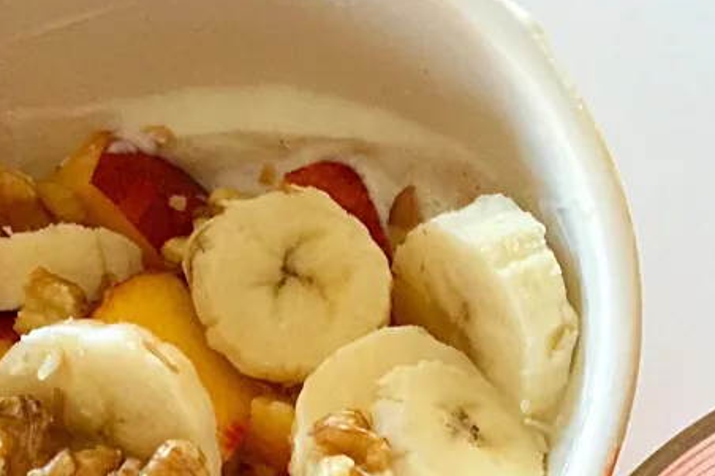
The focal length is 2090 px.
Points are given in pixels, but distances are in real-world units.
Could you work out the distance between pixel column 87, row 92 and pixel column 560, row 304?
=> 0.080 metres.
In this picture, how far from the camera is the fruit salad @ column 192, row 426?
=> 0.270 metres.
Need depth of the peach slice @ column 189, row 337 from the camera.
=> 0.285 metres.
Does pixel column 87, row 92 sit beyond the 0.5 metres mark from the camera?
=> No.
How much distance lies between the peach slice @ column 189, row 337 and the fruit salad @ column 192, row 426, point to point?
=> 0.020 metres.
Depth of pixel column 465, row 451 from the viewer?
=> 0.268 metres.
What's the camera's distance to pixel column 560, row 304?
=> 0.269 metres.
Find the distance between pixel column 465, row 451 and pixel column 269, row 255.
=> 0.043 metres.
